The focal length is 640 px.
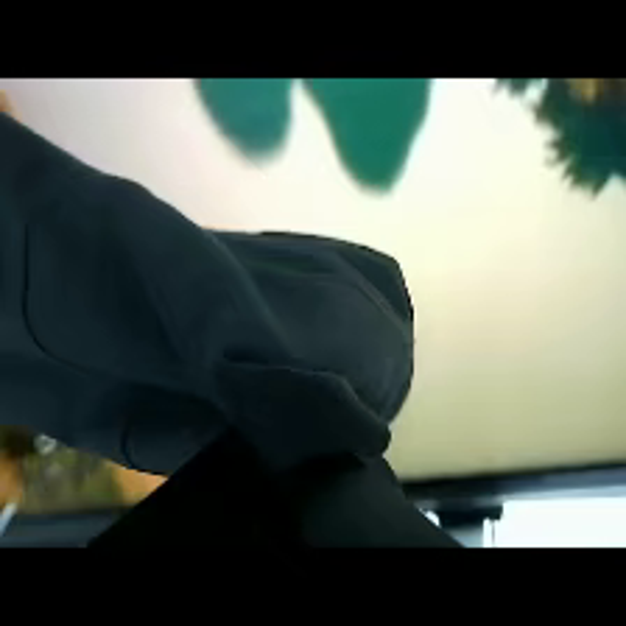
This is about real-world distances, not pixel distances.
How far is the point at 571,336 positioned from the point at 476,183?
0.087m

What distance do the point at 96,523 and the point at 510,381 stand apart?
262mm

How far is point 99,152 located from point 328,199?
0.129m

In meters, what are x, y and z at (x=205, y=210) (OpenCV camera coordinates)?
(-0.035, -0.073, 0.341)

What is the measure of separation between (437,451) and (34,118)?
0.283 meters

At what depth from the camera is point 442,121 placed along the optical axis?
0.299m

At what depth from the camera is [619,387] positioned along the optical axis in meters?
0.308

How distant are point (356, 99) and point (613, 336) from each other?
0.166 meters

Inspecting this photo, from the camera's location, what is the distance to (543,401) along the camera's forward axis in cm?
31.9

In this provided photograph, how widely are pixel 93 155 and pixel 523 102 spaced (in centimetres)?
21.9

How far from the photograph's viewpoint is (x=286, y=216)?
33.0 centimetres

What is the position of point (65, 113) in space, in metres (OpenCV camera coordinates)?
(-0.111, -0.126, 0.347)

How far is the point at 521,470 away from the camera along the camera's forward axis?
33.1 cm

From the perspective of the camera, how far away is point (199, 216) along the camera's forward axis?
342mm

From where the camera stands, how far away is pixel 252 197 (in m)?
0.332

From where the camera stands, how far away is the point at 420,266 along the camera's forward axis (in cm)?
31.8

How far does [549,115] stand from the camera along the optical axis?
287 millimetres

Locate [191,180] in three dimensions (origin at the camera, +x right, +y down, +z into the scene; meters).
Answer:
(-0.043, -0.088, 0.338)
